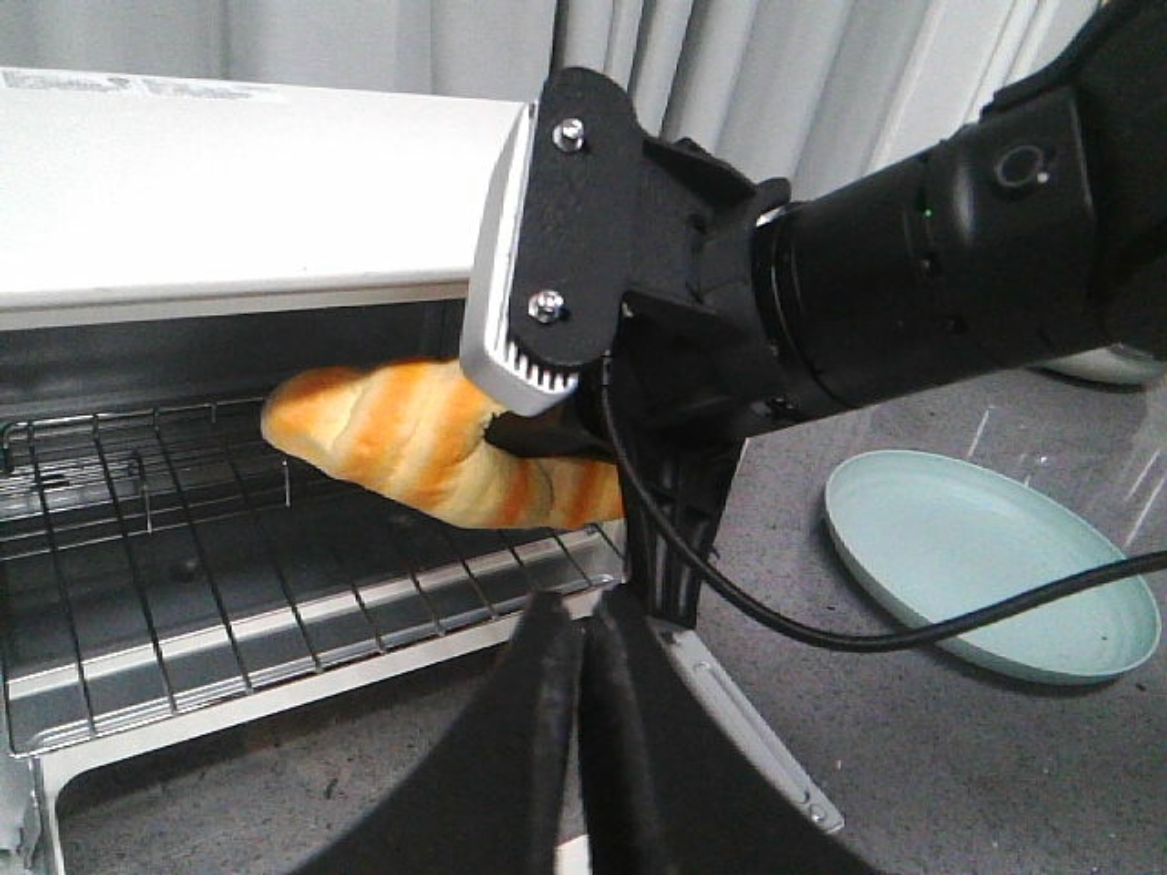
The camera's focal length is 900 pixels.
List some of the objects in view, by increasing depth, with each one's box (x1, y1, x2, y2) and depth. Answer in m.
- white toaster oven: [0, 69, 622, 875], 0.270 m
- light green plate: [826, 450, 1162, 684], 0.561 m

